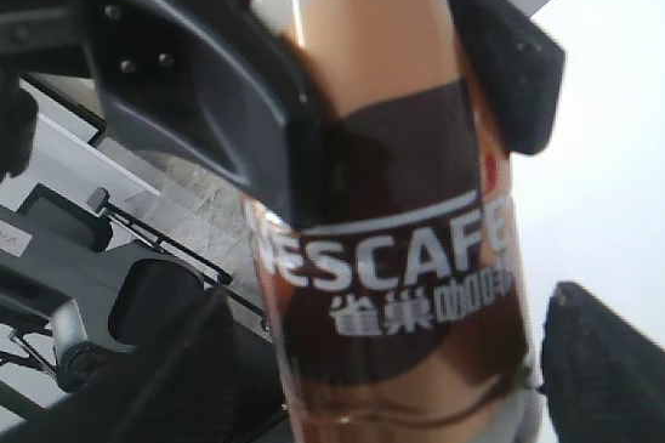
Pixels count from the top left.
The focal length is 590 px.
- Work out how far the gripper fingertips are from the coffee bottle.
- roughly 1.6 cm
